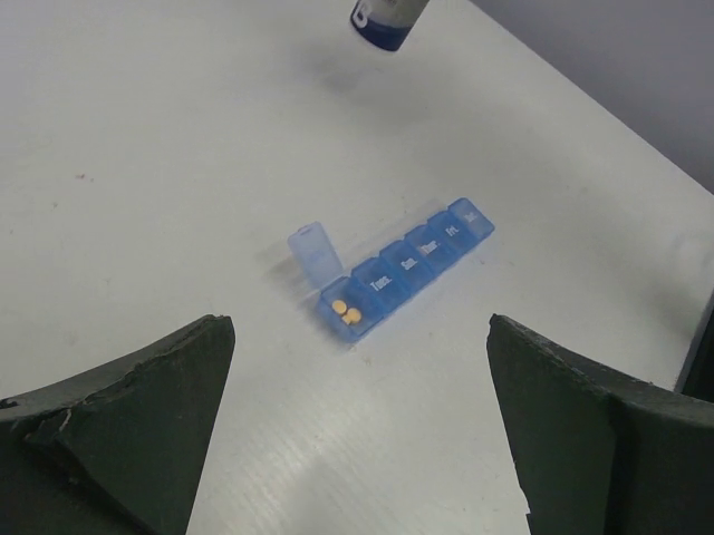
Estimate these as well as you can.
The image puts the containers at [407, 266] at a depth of 31.3 cm.
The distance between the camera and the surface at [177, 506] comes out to 10.8 cm.
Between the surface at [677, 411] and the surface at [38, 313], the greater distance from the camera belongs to the surface at [38, 313].
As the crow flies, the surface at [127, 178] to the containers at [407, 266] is 20.7 cm.
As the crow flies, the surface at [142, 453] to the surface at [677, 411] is 10.0 cm.
